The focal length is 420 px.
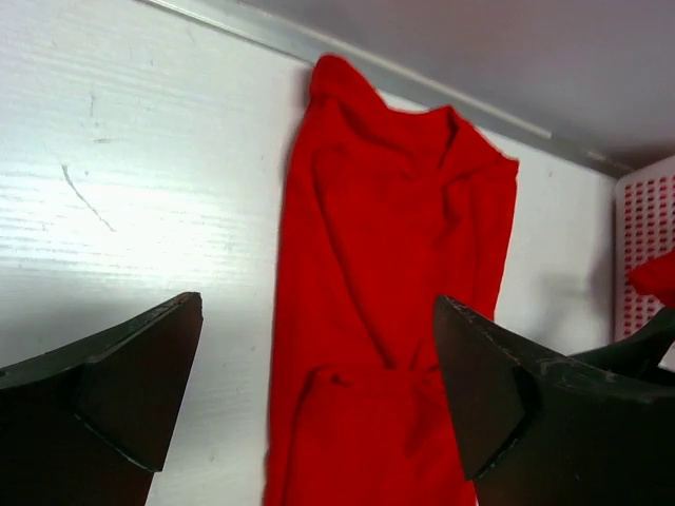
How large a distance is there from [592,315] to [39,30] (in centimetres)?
59.4

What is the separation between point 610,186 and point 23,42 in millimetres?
629

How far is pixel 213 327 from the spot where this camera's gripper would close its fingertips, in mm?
118

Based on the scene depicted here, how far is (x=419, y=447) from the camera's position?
32.1cm

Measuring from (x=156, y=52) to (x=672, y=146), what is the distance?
22.90 inches

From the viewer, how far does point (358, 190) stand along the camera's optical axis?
0.985 feet

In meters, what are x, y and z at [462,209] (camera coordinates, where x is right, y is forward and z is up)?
(0.116, 0.360, 0.042)

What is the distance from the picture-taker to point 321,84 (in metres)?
0.276

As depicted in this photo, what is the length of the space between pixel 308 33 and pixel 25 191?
8.04 inches

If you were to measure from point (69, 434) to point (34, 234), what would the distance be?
15.9 centimetres

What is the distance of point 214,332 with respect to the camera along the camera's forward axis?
9.67 inches

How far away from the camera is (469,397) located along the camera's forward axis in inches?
4.29

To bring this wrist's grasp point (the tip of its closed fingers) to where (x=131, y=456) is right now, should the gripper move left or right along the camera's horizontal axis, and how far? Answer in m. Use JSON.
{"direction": "left", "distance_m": 0.043}

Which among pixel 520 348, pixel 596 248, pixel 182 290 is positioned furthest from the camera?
pixel 596 248

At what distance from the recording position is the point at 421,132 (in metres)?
0.340

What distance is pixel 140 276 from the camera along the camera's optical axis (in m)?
0.224

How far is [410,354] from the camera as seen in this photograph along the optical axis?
1.049ft

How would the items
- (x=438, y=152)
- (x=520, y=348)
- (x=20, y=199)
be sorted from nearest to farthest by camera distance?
(x=520, y=348) < (x=20, y=199) < (x=438, y=152)

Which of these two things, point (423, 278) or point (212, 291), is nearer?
point (212, 291)

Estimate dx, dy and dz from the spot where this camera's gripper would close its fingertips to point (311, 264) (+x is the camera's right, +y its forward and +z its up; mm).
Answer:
(-7, 128, 12)

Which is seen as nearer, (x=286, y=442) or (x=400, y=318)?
(x=286, y=442)

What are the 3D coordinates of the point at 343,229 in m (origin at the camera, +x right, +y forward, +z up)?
(0.010, 0.291, 0.019)

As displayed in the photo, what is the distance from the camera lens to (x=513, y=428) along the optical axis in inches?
3.28

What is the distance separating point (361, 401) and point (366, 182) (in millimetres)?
156

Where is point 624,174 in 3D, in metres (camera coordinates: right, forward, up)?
(0.411, 0.569, 0.115)

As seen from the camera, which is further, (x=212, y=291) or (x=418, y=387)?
(x=418, y=387)

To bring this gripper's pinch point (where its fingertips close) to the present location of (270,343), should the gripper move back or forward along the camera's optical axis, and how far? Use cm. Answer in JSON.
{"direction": "forward", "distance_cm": 11.6}
